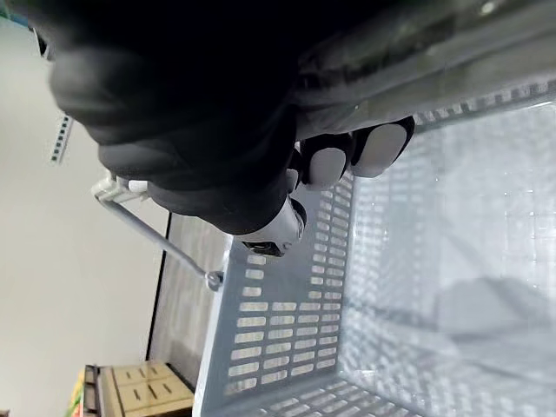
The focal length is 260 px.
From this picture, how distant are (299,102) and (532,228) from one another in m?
0.263

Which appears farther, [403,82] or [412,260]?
[412,260]

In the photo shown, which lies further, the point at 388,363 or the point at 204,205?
the point at 388,363

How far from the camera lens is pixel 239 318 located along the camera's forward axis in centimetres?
23.4

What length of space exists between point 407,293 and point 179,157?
287 millimetres

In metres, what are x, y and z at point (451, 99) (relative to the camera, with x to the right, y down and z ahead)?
(0.045, -0.030, 0.065)

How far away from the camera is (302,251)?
0.294 meters

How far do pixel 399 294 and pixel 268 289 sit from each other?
0.141 m

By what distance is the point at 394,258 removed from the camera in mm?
290

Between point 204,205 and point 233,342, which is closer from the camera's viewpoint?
point 204,205

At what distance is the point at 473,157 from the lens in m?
0.257

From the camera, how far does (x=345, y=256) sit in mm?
331

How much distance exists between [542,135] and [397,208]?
13.5 cm

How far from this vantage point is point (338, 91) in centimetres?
6.7

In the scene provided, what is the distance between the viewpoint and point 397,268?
0.939ft

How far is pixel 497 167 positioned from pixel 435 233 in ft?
0.262

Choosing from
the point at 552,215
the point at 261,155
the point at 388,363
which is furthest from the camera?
the point at 388,363

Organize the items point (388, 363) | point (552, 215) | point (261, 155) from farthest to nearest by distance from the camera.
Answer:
1. point (388, 363)
2. point (552, 215)
3. point (261, 155)

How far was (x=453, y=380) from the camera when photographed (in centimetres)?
23.4

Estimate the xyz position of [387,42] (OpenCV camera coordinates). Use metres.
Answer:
(0.025, -0.037, 0.055)

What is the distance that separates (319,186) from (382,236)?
22.0 cm

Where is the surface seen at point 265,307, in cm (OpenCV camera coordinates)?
(-0.5, 8.7, 25.4)

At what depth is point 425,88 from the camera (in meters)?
0.064
